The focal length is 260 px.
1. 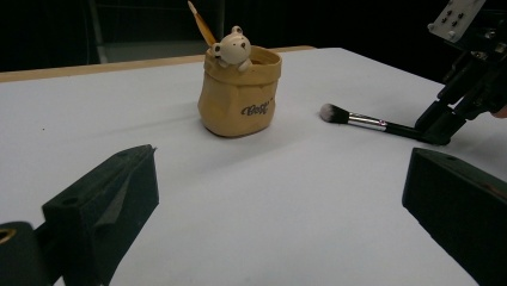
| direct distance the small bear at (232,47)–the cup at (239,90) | 0.041 m |
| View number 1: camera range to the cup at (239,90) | 0.241 m |
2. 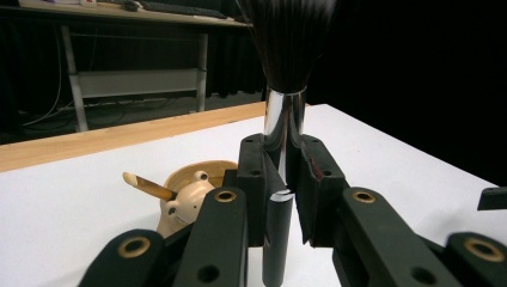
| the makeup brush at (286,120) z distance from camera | 0.086 m |
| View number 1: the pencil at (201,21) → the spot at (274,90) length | 0.100 m |
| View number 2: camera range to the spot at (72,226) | 0.240 m |
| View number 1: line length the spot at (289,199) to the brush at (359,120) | 0.165 m |
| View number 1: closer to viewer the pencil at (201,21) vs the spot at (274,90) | The pencil at (201,21) |
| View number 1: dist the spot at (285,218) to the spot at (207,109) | 0.135 m |
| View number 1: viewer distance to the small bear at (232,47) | 0.214 m |
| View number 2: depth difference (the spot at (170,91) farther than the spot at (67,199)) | 1.527 m |
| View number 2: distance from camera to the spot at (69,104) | 1.625 m |
